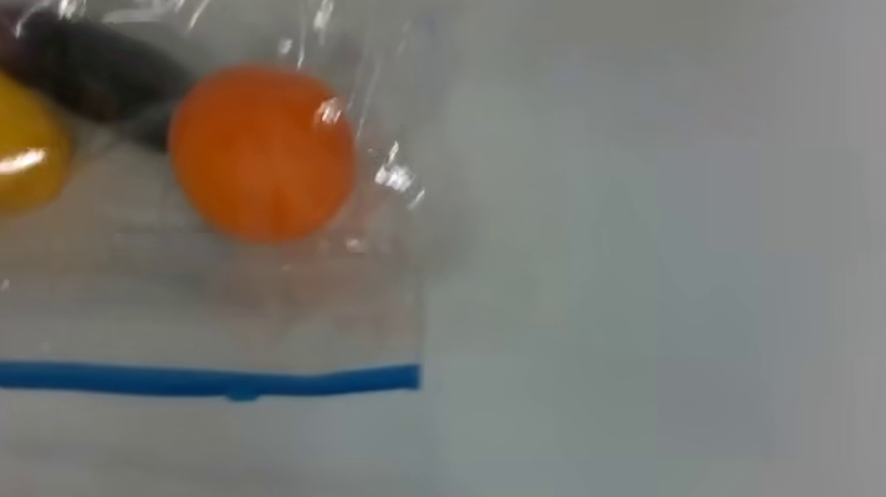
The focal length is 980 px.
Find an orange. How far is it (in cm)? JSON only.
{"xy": [261, 154], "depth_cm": 40.7}
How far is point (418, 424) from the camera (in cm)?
42.4
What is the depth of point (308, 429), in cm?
43.2
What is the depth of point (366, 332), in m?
0.440
